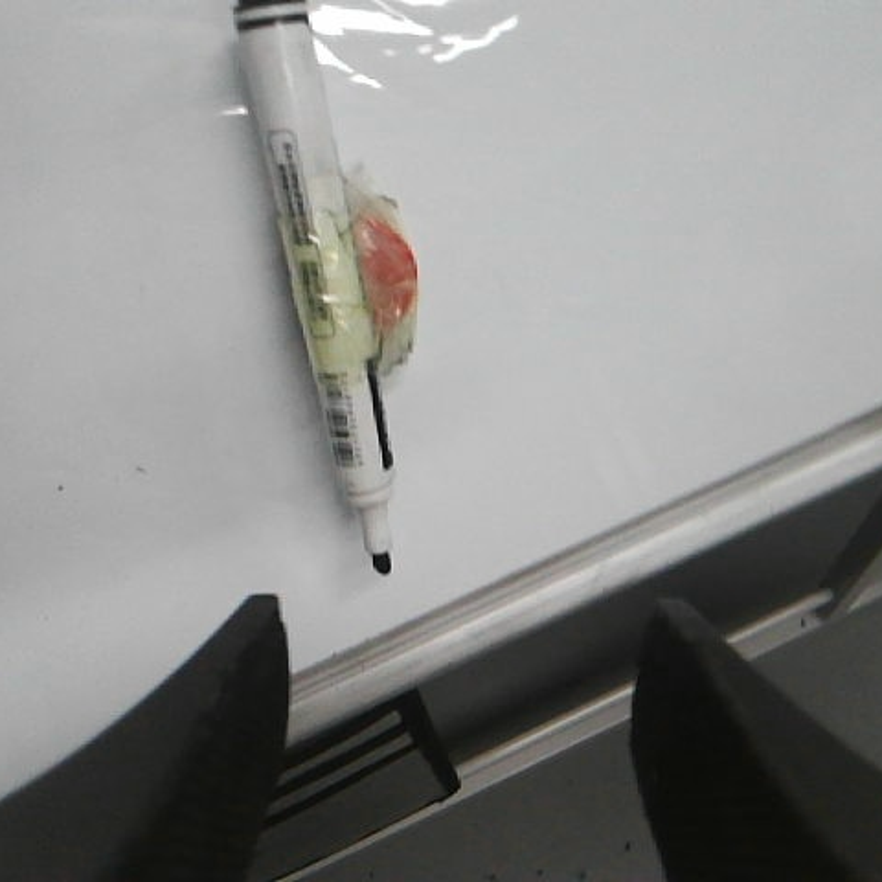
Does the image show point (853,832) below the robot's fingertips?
yes

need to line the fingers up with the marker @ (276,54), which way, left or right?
left

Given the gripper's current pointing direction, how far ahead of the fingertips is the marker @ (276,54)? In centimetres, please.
9.5

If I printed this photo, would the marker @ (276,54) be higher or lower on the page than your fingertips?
higher

